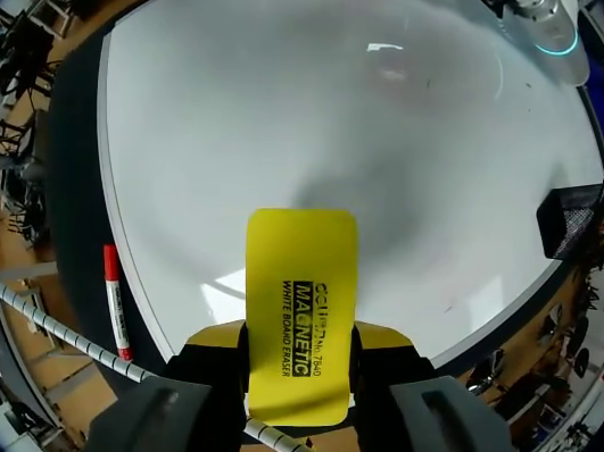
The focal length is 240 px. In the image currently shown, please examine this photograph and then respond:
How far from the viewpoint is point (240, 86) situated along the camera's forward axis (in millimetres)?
185

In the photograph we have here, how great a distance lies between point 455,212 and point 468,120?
99mm

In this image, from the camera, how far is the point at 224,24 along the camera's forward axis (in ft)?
0.601

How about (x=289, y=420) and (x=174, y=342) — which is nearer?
(x=289, y=420)

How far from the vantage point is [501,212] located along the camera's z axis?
0.608ft

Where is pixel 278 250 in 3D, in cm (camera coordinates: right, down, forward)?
(-1.0, 1.0, 9.7)

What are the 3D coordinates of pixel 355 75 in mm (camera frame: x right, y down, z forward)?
(49, -137, 184)

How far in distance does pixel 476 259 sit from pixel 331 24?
0.279m

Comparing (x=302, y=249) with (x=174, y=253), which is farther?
(x=174, y=253)

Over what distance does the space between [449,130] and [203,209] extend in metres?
0.236

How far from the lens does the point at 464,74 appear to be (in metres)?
0.182

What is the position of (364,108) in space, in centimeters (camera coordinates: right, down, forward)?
(5.4, -10.1, 18.4)

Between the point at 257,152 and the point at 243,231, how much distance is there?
0.064m

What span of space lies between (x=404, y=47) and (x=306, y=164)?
17.3 centimetres

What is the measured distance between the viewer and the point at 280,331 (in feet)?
0.303

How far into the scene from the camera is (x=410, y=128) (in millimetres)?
184

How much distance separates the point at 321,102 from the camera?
0.605 feet

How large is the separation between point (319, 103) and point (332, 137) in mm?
34

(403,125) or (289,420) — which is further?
(403,125)

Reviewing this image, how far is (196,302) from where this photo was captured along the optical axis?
0.615 ft

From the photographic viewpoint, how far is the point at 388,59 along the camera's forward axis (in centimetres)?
18.3
